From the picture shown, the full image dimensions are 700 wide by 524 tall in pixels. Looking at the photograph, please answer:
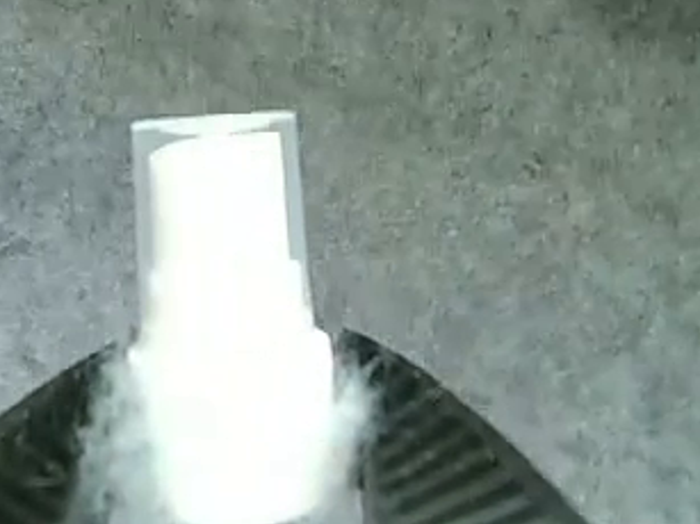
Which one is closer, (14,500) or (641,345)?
(14,500)

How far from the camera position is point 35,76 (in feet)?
0.780

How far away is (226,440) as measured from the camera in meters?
0.116

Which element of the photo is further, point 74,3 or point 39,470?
point 74,3

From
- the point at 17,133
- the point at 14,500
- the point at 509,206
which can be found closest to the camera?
the point at 14,500

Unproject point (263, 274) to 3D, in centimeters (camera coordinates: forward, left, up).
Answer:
(11.3, 0.9, -0.1)

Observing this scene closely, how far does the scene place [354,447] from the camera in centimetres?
11.7

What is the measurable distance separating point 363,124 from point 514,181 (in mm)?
41

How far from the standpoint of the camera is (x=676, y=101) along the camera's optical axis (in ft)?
0.917

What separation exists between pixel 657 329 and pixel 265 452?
0.182 meters

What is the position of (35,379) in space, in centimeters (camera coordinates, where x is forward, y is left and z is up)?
(23.6, 7.4, -2.8)

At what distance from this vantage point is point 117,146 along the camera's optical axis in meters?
0.242

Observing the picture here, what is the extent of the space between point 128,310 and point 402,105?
0.085 m

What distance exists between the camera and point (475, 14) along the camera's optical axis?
26.7cm

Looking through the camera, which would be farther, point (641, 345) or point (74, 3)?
point (641, 345)

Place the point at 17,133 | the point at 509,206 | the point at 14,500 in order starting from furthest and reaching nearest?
the point at 509,206 > the point at 17,133 > the point at 14,500

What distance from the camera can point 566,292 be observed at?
0.886 feet

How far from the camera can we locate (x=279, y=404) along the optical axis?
0.378 feet

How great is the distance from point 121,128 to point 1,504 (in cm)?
15.6

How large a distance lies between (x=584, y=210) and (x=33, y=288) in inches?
5.50

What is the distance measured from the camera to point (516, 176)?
0.268 meters

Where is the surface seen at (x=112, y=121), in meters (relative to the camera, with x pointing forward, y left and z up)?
(0.242, 0.057, 0.034)

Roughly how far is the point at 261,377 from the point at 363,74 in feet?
0.514
